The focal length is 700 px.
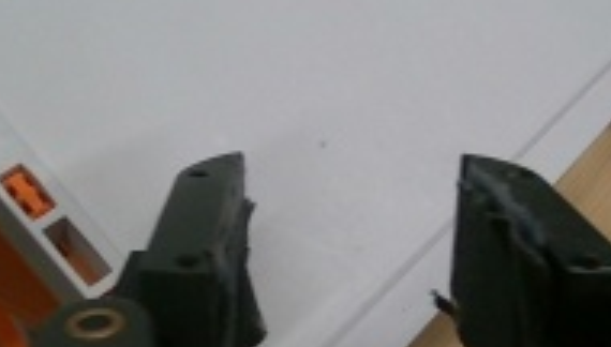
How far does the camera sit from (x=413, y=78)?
6.33 inches

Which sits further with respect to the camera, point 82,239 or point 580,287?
point 82,239

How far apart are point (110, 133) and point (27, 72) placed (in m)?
0.02

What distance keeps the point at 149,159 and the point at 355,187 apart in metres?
0.04

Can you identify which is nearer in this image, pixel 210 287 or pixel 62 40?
pixel 210 287

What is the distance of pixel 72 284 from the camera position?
11.0 cm

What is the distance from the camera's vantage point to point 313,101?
14.8 centimetres

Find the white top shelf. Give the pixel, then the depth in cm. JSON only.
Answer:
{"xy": [246, 27], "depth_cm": 15.2}

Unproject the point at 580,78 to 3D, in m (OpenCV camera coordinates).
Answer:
(0.069, -0.024, 0.178)

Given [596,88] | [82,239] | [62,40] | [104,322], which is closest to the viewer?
[104,322]

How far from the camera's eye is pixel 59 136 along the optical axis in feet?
0.41

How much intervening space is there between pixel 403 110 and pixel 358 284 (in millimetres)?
44

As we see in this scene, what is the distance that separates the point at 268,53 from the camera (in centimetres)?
15.1

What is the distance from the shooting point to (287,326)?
0.395 feet

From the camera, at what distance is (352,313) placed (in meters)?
0.13

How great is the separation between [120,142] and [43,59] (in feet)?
0.07

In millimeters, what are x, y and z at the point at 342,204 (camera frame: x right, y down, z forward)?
(7, 6, 138)

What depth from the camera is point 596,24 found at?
0.629ft
